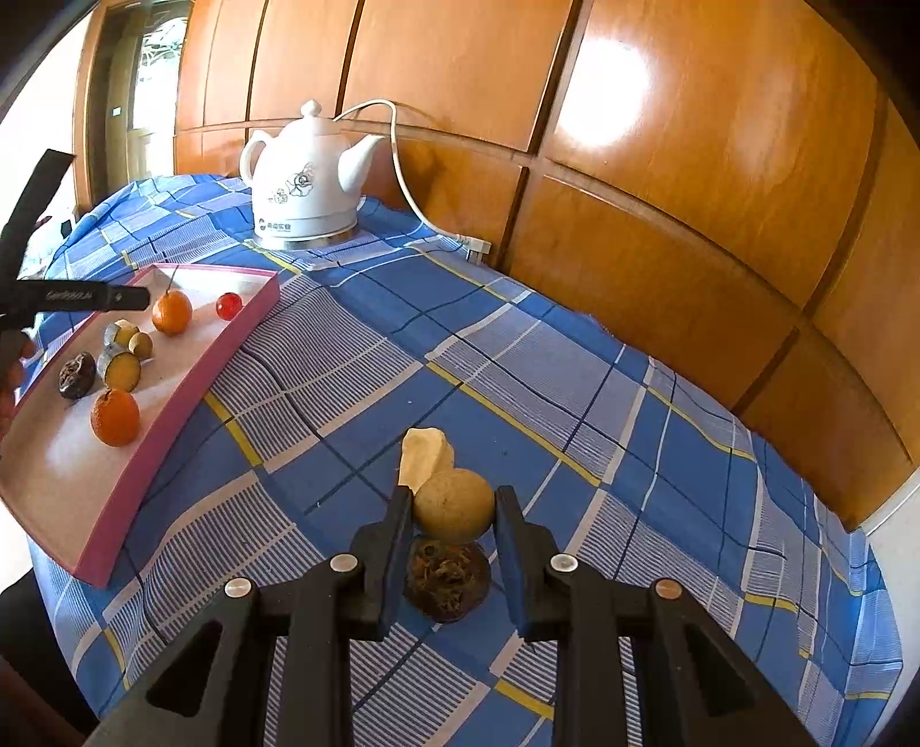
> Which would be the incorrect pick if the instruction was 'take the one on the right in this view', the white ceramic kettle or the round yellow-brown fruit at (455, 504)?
the white ceramic kettle
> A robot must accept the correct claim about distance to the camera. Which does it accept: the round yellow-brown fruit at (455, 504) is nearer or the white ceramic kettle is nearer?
the round yellow-brown fruit is nearer
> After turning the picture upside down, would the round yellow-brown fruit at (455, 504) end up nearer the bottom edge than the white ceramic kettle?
no
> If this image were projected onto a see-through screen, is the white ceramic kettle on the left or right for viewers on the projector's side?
left
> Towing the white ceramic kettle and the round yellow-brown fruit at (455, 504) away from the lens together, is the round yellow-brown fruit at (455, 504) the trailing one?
yes
